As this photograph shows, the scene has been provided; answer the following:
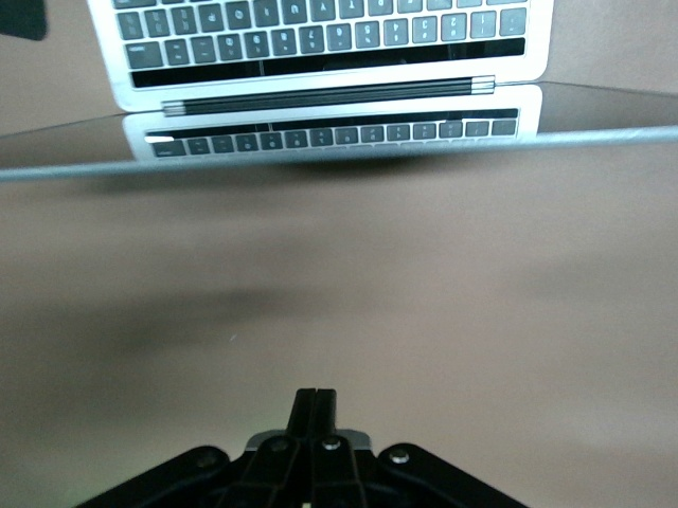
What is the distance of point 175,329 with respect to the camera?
14.90 inches

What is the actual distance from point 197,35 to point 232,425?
0.36 metres

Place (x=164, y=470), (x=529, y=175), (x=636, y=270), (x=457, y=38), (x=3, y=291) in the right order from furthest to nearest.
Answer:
(x=3, y=291), (x=636, y=270), (x=529, y=175), (x=457, y=38), (x=164, y=470)

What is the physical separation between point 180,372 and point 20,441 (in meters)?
0.22

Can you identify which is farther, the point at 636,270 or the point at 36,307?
the point at 36,307

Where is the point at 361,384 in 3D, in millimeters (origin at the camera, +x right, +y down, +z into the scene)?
(19, 120, 390)

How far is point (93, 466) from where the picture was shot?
0.46m

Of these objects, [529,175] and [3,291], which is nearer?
[529,175]

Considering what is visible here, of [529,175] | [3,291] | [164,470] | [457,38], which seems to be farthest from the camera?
[3,291]

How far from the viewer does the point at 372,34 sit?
26.9 cm

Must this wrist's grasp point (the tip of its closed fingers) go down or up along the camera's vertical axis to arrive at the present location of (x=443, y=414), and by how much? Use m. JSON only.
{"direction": "down", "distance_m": 0.090}

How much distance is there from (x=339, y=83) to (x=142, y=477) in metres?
0.26

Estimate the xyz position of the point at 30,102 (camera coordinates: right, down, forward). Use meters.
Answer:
(-0.234, -0.118, 0.306)

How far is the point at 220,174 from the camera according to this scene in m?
0.32

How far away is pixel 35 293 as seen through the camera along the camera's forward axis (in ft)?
1.22

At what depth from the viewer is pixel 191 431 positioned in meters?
0.43

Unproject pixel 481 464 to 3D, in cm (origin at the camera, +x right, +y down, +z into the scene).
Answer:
(14.4, 21.3, 42.1)

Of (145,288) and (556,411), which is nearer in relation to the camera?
(145,288)

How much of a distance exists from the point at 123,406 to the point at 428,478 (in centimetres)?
41.7

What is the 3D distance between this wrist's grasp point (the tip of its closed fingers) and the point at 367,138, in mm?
177

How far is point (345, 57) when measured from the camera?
0.28 m

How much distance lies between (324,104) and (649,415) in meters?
0.41

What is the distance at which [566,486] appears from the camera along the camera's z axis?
1.397 ft

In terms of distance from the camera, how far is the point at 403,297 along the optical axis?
352 mm

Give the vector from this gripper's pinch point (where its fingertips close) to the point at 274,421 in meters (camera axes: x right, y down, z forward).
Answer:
(-0.058, 0.104, 0.252)

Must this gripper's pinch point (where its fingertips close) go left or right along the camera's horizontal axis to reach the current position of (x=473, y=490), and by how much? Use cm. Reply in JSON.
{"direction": "right", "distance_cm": 4.1}

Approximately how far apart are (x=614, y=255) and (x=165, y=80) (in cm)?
36.6
